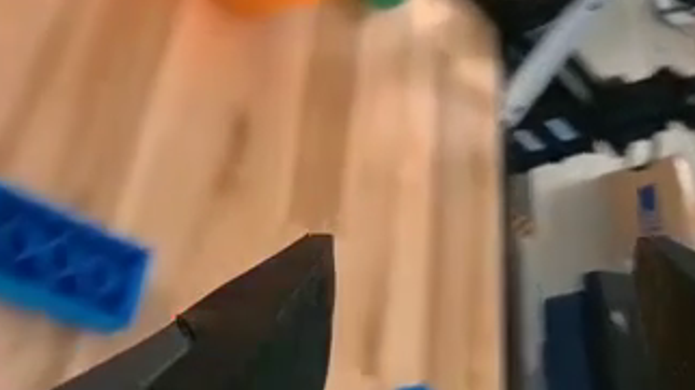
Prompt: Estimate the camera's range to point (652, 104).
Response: 30.1 inches

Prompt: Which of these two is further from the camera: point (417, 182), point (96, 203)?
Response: point (417, 182)

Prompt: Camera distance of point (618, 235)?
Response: 128.1 inches

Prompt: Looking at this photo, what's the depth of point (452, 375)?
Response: 18.1 inches

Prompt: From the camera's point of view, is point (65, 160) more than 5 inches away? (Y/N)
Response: Y

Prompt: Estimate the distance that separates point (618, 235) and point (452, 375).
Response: 120.2 inches

